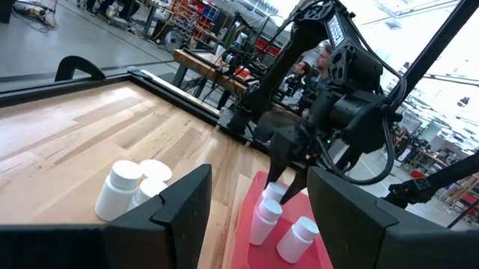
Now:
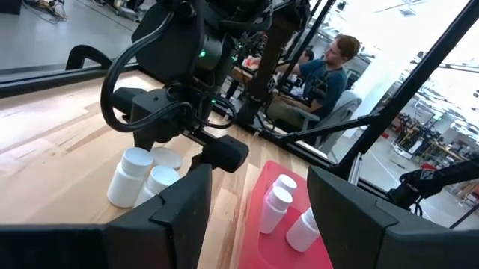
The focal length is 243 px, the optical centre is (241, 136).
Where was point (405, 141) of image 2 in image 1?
[394, 149]
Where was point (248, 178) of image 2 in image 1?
[239, 189]
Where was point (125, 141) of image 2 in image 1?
[114, 154]
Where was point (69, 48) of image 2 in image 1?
[59, 58]
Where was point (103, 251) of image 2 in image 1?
on the gripper
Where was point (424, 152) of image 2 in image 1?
[413, 159]
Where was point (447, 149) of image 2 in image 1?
[435, 157]
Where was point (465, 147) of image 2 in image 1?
[452, 154]
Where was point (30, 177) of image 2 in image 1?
[14, 191]
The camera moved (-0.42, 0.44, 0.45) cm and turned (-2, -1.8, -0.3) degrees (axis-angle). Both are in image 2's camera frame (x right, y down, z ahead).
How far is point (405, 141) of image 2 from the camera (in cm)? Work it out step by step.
In image 1: (394, 149)
Lens distortion: small
Without the rotation = (394, 149) rotated by (2, 1.8, 0.3) degrees = (405, 142)
Disparity in y = 142 − 141 = 1 px, too small to triangulate
Estimated depth ≈ 439.3 cm
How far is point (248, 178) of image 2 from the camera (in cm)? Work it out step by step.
In image 1: (239, 189)
Lens distortion: small
Without the rotation = (239, 189) rotated by (2, 1.8, 0.3) degrees = (246, 180)
Disparity in x = 246 − 248 = -2 px, too small to triangulate
Estimated depth ≈ 52.2 cm
